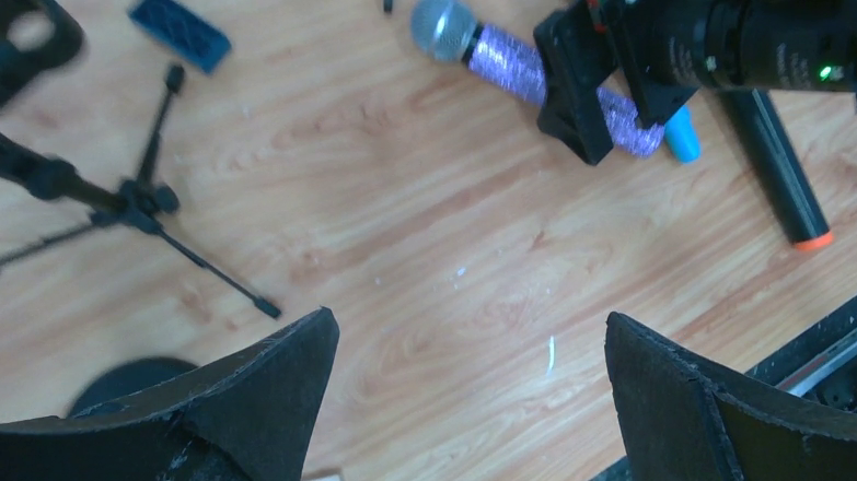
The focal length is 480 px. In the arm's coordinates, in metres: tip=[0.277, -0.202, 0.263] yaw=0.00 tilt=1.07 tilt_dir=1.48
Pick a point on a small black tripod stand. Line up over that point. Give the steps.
Small black tripod stand: at (130, 208)
Going straight down, the gripper lands at: (418, 336)
Gap right in the image ≈ -0.200 m
Gap up in the image ≈ 0.083 m
Image right, in the arm's axes = (cos(yaw), sin(yaw)) = (cos(0.00), sin(0.00)) = (1.000, 0.000)
Image up, in the arm's axes = (-sin(yaw), cos(yaw)) = (0.000, 1.000)
Move = gap right × image right + gap up × image up = -0.200 × (1.000, 0.000) + 0.083 × (0.000, 1.000) = (-0.200, 0.083) m
Goal = tip + move = (0.277, -0.202) + (-0.200, 0.083) = (0.077, -0.119) m
Distance to move = √((-0.200)² + 0.083²) = 0.217 m
Already lined up (within 0.02 m)? 0.217 ≥ 0.02, so no
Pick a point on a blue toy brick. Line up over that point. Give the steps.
Blue toy brick: at (172, 27)
Going straight down, the gripper lands at: (418, 336)
Gap right in the image ≈ -0.197 m
Gap up in the image ≈ 0.232 m
Image right, in the arm's axes = (cos(yaw), sin(yaw)) = (cos(0.00), sin(0.00)) = (1.000, 0.000)
Image up, in the arm's axes = (-sin(yaw), cos(yaw)) = (0.000, 1.000)
Move = gap right × image right + gap up × image up = -0.197 × (1.000, 0.000) + 0.232 × (0.000, 1.000) = (-0.197, 0.232) m
Goal = tip + move = (0.277, -0.202) + (-0.197, 0.232) = (0.080, 0.030) m
Distance to move = √((-0.197)² + 0.232²) = 0.304 m
Already lined up (within 0.02 m)? 0.304 ≥ 0.02, so no
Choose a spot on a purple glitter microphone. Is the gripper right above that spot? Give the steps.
Purple glitter microphone: at (452, 37)
Going straight down, the gripper lands at: (418, 336)
Gap right in the image ≈ 0.018 m
Gap up in the image ≈ 0.238 m
Image right, in the arm's axes = (cos(yaw), sin(yaw)) = (cos(0.00), sin(0.00)) = (1.000, 0.000)
Image up, in the arm's axes = (-sin(yaw), cos(yaw)) = (0.000, 1.000)
Move = gap right × image right + gap up × image up = 0.018 × (1.000, 0.000) + 0.238 × (0.000, 1.000) = (0.018, 0.238) m
Goal = tip + move = (0.277, -0.202) + (0.018, 0.238) = (0.295, 0.036) m
Distance to move = √(0.018² + 0.238²) = 0.239 m
Lined up (within 0.02 m)? 0.239 ≥ 0.02, so no
